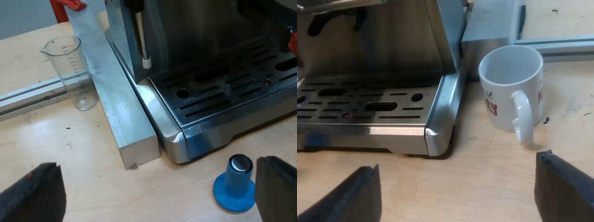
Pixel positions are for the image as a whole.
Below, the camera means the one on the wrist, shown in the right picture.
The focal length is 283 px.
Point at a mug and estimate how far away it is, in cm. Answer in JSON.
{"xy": [513, 87], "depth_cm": 34.0}
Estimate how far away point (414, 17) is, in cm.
39.5
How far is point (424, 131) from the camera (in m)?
0.380
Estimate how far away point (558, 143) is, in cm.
38.1
